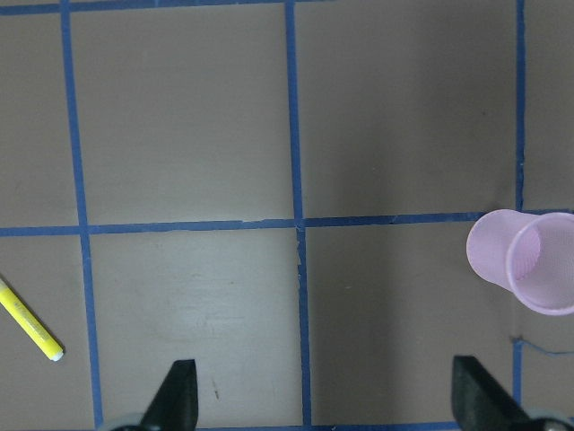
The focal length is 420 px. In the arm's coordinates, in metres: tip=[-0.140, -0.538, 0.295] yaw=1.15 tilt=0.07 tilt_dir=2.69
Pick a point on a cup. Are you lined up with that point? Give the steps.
Cup: at (511, 253)
Spot straight below the gripper: (302, 257)
Error right in the picture ≈ 0.184 m
Error up in the picture ≈ 0.013 m
Picture right, in the arm's axes = (cos(yaw), sin(yaw)) = (cos(1.15), sin(1.15)) = (0.408, 0.913)
Picture up, in the arm's axes = (-sin(yaw), cos(yaw)) = (-0.913, 0.408)
Move = error right × picture right + error up × picture up = 0.184 × (0.408, 0.913) + 0.013 × (-0.913, 0.408) = (0.063, 0.173) m
New position = tip + move = (-0.140, -0.538) + (0.063, 0.173) = (-0.077, -0.365) m
Distance to move = √(0.063² + 0.173²) = 0.184 m
Lined up (within 0.02 m)? 0.184 ≥ 0.02, so no
